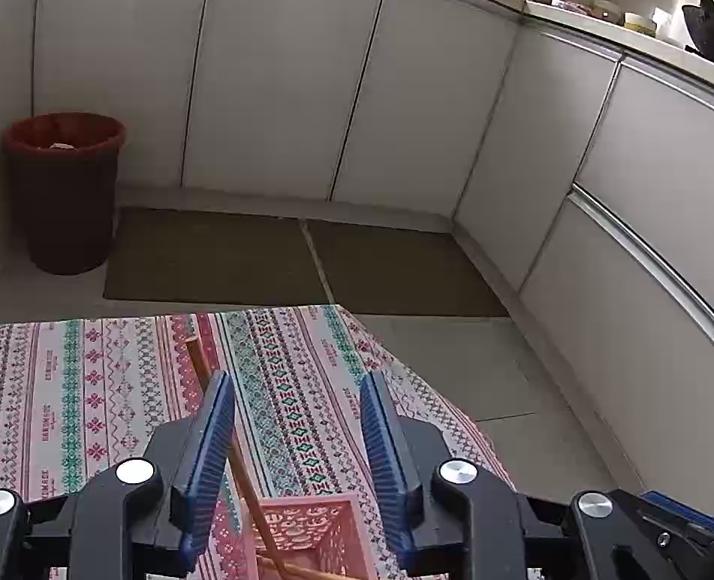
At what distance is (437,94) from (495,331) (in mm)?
623

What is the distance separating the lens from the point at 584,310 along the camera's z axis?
909 mm

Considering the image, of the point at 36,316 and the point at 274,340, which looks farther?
the point at 36,316

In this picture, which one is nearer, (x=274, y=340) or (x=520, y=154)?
(x=274, y=340)

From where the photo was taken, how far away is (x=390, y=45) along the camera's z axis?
1.007 metres

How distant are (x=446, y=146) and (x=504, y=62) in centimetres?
29.6

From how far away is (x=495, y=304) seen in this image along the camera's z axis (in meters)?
1.220

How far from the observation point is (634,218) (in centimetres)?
78.3

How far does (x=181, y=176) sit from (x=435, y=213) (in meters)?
0.745

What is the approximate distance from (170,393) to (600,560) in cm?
42.3

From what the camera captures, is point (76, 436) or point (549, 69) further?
point (549, 69)

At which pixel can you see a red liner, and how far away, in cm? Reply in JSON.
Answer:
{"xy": [37, 133], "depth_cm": 77.6}

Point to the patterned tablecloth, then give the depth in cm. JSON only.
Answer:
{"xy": [61, 412], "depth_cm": 35.5}

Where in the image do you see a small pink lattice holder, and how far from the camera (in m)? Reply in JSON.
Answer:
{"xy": [301, 556], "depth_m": 0.326}

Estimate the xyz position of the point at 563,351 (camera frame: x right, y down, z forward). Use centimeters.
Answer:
(46.5, 13.8, 96.1)

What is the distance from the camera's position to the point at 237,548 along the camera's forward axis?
32.0cm

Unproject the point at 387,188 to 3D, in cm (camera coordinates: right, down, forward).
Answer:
(8.9, -28.1, 127.6)

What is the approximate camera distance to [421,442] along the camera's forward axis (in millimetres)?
94

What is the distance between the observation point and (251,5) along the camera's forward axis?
86.0 centimetres

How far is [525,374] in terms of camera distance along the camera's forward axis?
102.5 cm
